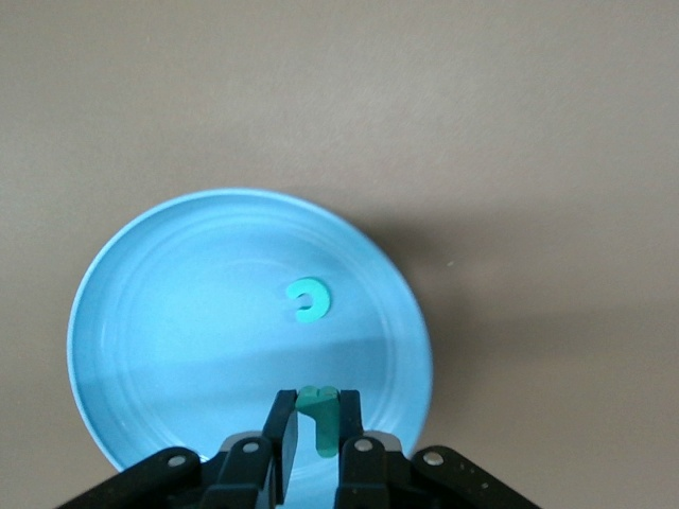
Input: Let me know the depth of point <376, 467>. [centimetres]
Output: 10.8 cm
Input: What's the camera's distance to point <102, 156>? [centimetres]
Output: 22.6 cm
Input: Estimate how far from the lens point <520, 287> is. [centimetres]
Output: 22.6 cm
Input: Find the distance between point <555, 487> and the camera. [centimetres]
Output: 24.7 cm
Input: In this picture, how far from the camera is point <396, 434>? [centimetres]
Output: 22.5 cm
